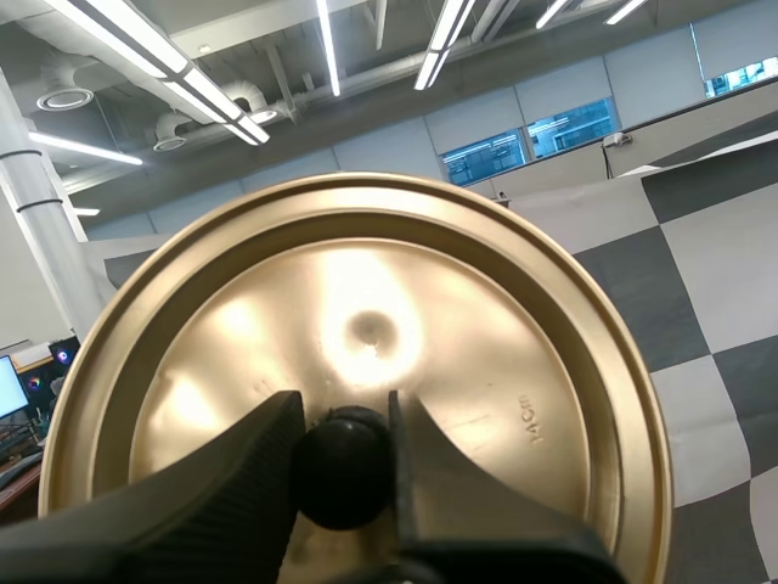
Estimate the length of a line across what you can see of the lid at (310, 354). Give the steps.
True span ≈ 15.8 cm
Edge pixels: (93, 329), (655, 395)
Span in the image = √((655 - 93)² + (395 - 329)²) = 566 px
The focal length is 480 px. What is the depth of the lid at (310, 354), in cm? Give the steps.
Distance = focal length · true span / span in the image = 480 · 15.8 / 566 = 13.4 cm
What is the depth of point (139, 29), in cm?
222.7
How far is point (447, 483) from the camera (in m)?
0.07
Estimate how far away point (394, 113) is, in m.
4.86
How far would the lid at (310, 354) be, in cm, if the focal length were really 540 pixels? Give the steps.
Distance = focal length · true span / span in the image = 540 · 15.8 / 566 = 15.1 cm
